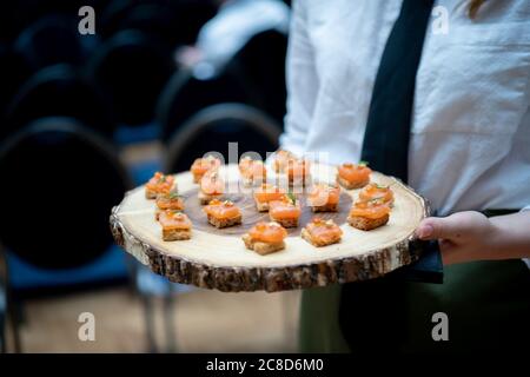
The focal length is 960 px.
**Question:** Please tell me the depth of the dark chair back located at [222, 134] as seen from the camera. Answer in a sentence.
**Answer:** Judging by eye, the dark chair back located at [222, 134] is 328cm from the camera.

